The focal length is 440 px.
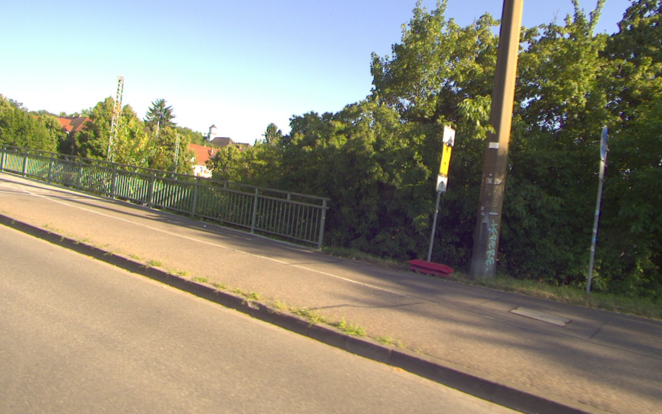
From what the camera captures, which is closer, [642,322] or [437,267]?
[642,322]

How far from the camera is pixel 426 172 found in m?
9.30

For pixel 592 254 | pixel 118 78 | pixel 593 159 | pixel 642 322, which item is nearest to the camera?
pixel 642 322

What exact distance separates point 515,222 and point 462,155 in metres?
2.07

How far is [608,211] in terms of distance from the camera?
30.8 ft

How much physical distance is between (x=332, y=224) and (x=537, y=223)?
5.08 m

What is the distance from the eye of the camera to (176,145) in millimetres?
77927

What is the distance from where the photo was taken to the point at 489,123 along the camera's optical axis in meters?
9.53

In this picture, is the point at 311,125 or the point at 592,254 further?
the point at 311,125

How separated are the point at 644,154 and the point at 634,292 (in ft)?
8.81

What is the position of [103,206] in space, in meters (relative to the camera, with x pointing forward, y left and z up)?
(13.67, 6.73, 0.03)

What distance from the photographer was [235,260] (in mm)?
7884

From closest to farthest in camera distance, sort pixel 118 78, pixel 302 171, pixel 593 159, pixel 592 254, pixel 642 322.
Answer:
pixel 642 322, pixel 592 254, pixel 593 159, pixel 302 171, pixel 118 78

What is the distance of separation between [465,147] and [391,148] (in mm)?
1774

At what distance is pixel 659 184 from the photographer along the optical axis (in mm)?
7546

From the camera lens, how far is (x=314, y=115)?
1449 centimetres

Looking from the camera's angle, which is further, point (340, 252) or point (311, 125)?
point (311, 125)

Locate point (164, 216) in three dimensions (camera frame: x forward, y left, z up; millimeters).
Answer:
(13342, 4834, -252)

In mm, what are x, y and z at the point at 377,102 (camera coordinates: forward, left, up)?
(11808, -1272, 2715)

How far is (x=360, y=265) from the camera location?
29.5ft

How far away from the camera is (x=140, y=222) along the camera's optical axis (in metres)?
11.4

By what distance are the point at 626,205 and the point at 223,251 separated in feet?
26.5

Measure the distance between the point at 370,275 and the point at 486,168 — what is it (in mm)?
3404
